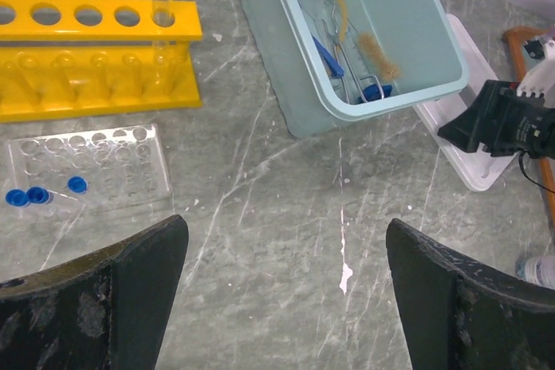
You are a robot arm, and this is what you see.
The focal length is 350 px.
Input: From the camera's view, if a tape measure were pulled out from the gripper to reach the blue cap located at column 76, row 182, which way would it extend, right or left?
Output: left
Input: Sorting the image centre and the teal bin located at column 398, row 13 by x ascending, which comes first, the centre or the object?
Output: the centre
